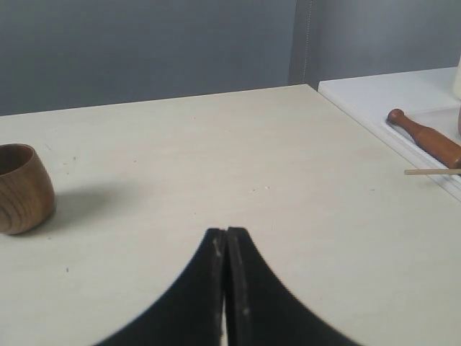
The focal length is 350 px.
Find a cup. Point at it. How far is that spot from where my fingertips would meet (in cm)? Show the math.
Where the fingertips would meet: pixel (228, 252), depth ≈ 12.0 cm
Cup: pixel (27, 197), depth ≈ 34.9 cm
Forward = object depth − fingertip depth = 34.9 − 12.0 = 22.9 cm
Right of the fingertips ≈ -19.6 cm
Down from the fingertips ≈ 0.6 cm
Distance = √(forward² + right² + down²) = √(22.9² + (-19.6)² + 0.6²) = 30.1 cm
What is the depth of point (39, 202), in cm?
36.2
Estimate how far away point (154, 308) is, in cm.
7.1
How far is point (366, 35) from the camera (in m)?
1.046
